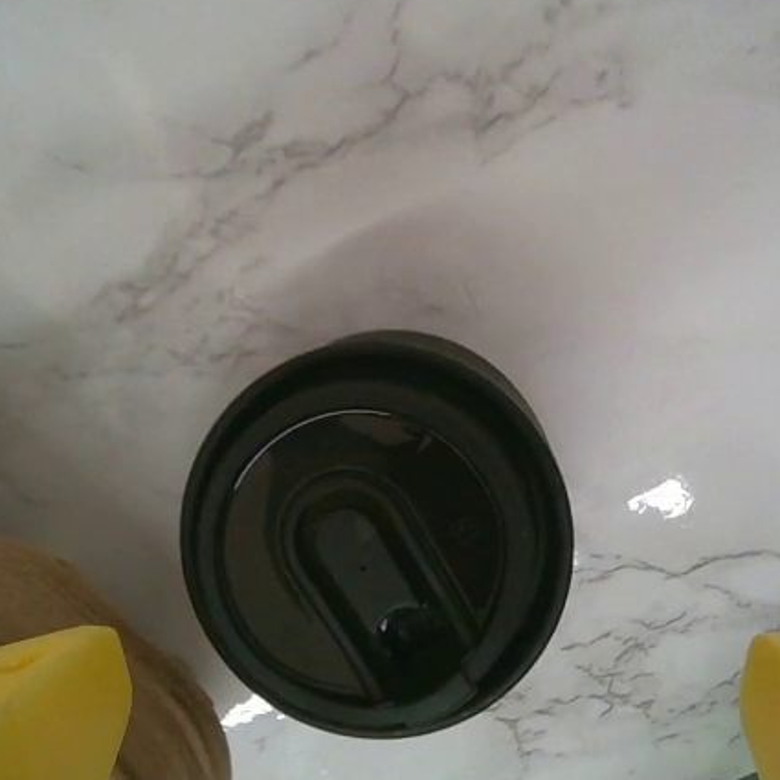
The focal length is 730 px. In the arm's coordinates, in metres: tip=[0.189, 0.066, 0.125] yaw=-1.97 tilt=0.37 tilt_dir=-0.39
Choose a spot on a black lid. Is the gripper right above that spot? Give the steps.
Black lid: at (380, 534)
Where the gripper would land: (437, 521)
Gap right in the image ≈ -0.013 m
Gap up in the image ≈ -0.003 m
Image right, in the arm's axes = (cos(yaw), sin(yaw)) = (cos(-1.97), sin(-1.97)) = (-0.389, -0.921)
Image up, in the arm's axes = (-sin(yaw), cos(yaw)) = (0.921, -0.389)
Move = gap right · image right + gap up · image up = -0.013 · (-0.389, -0.921) + (-0.003) · (0.921, -0.389) = (0.002, 0.013) m
Target = tip + move = (0.189, 0.066) + (0.002, 0.013) = (0.191, 0.079) m
Distance to move = √(0.002² + 0.013²) = 0.013 m
Lined up (within 0.02 m)? 0.013 < 0.02, so yes
